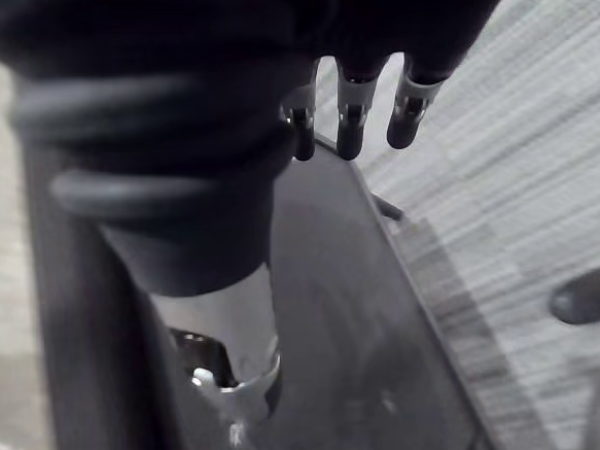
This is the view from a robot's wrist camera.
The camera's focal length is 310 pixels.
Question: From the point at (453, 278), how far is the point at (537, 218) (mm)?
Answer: The vector from the point at (453, 278) to the point at (537, 218) has a length of 181 millimetres.

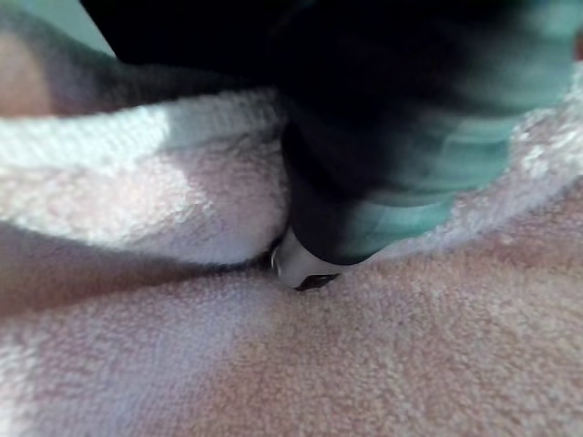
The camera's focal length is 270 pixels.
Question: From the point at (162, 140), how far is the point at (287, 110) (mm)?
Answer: The vector from the point at (162, 140) to the point at (287, 110) has a length of 38 millimetres.

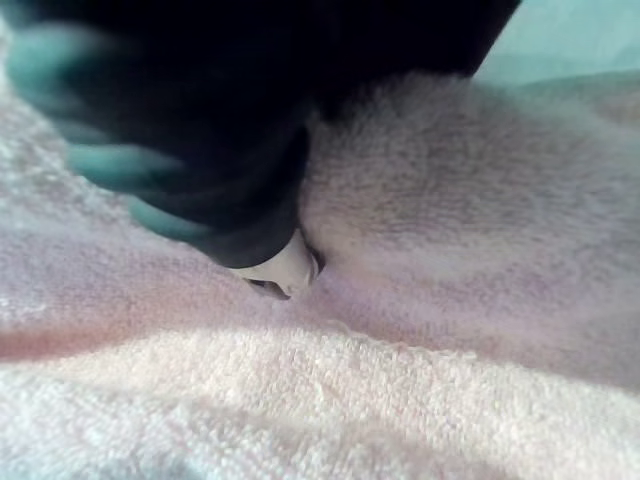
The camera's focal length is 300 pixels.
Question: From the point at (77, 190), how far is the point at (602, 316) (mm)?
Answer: The vector from the point at (77, 190) to the point at (602, 316) has a length of 175 millimetres.

